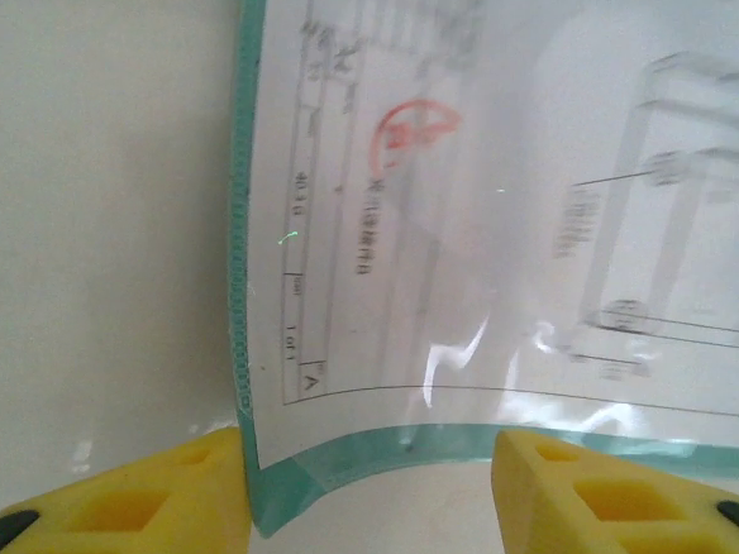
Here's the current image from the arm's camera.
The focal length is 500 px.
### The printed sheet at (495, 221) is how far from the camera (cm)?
The depth is 12.4 cm.

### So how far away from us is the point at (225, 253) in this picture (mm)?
Roughly 107 mm.

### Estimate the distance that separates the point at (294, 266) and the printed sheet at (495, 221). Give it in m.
0.051 m

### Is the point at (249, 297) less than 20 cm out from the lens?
yep

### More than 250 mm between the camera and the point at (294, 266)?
nope

